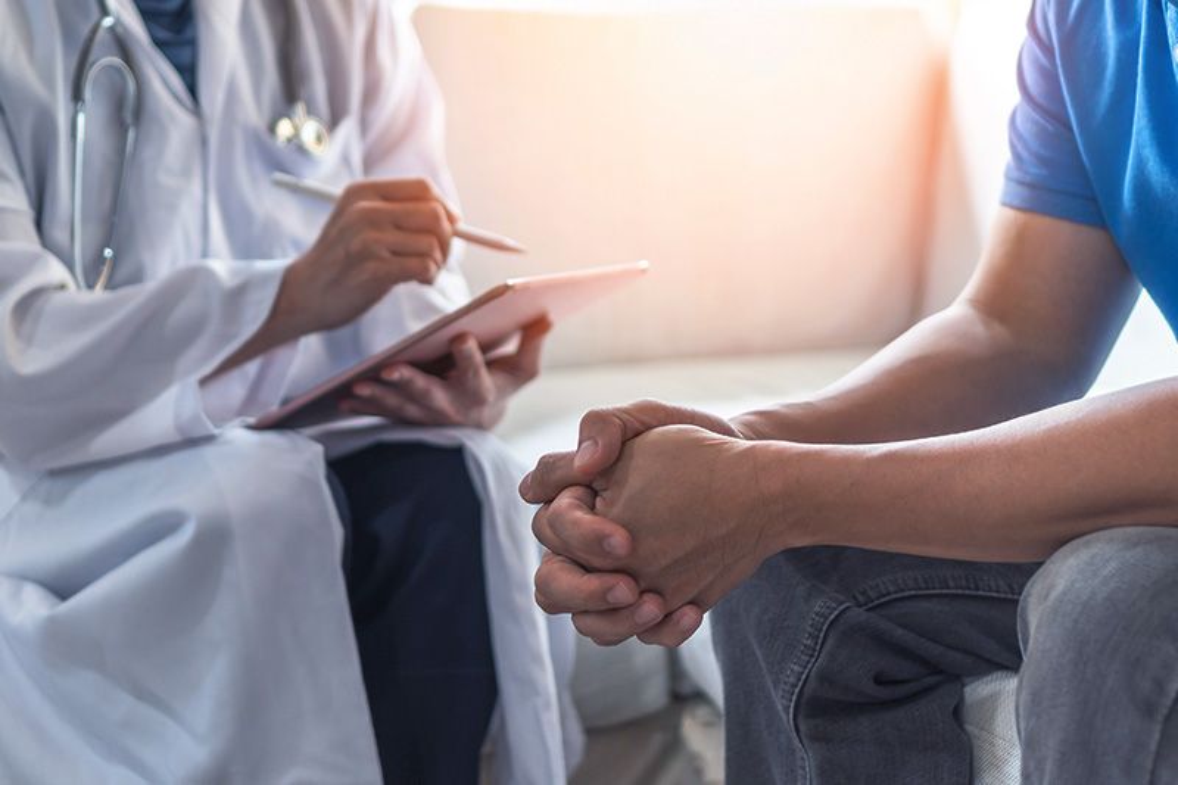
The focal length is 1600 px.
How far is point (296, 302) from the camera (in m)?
0.913
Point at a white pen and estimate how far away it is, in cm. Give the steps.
Position in the image: (334, 193)
Endpoints: (270, 175), (526, 249)
Apparent span = √((526 - 270)² + (249 - 175)²) = 266 px
Actual span ≈ 15.9 cm
Depth = focal length × actual span / apparent span = 1600 × 15.9 / 266 = 95.6 cm
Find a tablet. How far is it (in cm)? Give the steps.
Position in the image: (468, 318)
Endpoints: (254, 424), (645, 262)
Apparent span = √((645 - 254)² + (424 - 262)²) = 423 px
Actual span ≈ 24.4 cm
Depth = focal length × actual span / apparent span = 1600 × 24.4 / 423 = 92.3 cm
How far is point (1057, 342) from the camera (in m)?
0.834
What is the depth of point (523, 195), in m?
1.311
